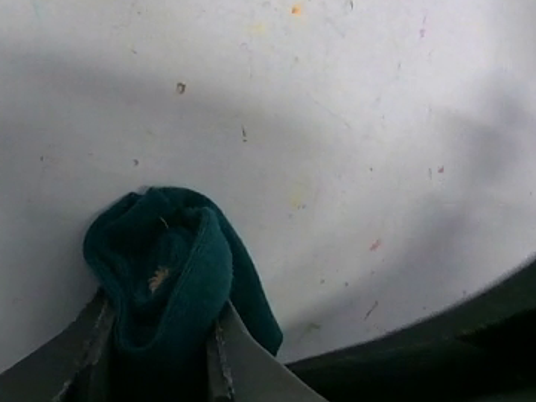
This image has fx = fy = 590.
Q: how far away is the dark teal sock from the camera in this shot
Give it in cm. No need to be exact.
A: 14
